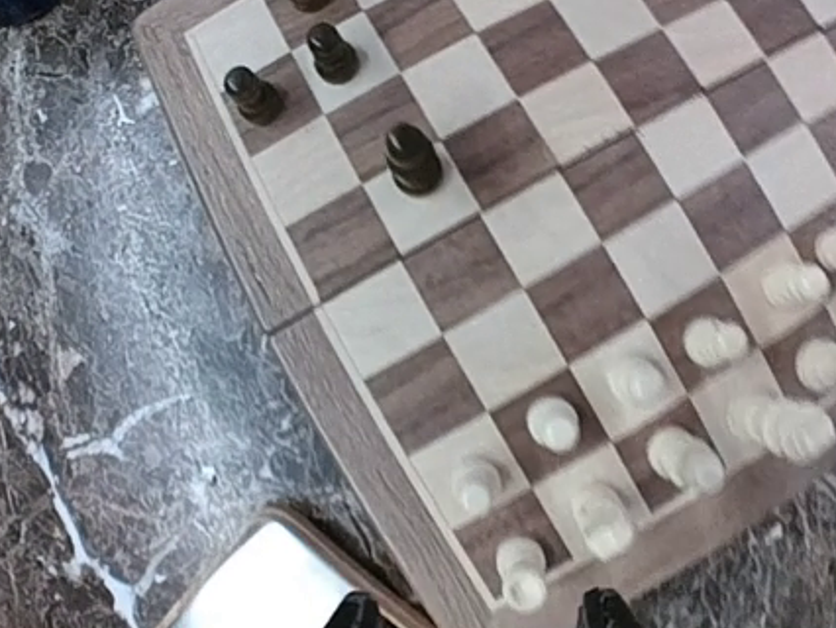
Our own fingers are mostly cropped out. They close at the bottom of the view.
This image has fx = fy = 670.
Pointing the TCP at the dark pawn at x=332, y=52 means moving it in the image up.
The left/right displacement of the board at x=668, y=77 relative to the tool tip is 7 cm right.
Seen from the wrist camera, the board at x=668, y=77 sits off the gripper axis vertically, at 5 cm up.
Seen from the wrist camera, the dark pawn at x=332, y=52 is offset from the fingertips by 5 cm left.
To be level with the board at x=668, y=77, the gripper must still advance 18 cm.
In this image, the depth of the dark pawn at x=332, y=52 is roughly 21 cm.
